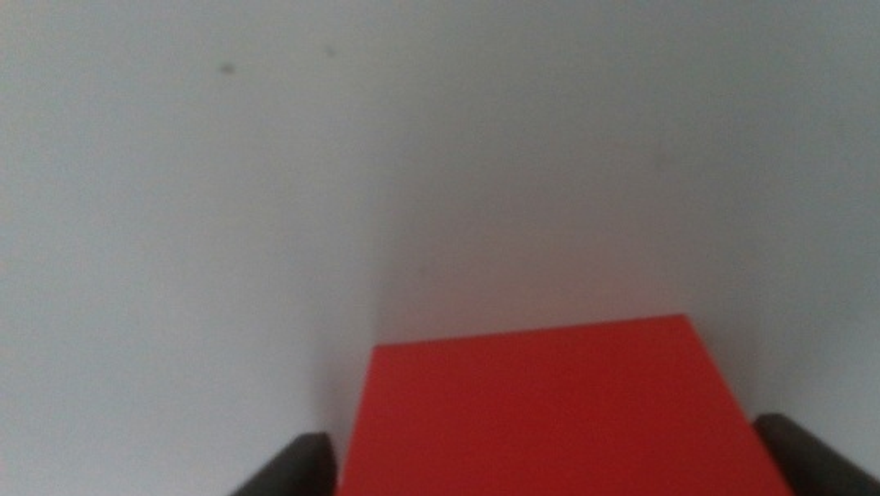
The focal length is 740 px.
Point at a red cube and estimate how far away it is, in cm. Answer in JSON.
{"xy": [565, 459], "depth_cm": 9.5}
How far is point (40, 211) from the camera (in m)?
0.11
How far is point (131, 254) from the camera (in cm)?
11.5
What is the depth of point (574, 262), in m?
0.12
